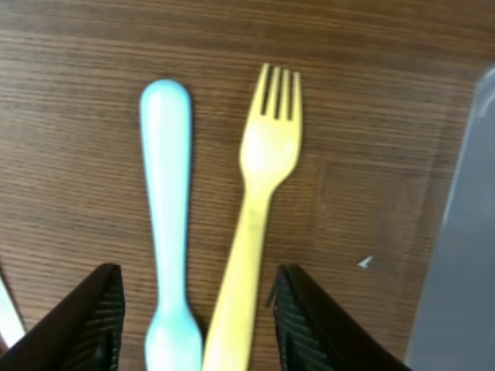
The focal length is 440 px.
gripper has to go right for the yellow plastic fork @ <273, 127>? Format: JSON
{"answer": true}
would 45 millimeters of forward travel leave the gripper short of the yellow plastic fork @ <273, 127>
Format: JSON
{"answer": true}
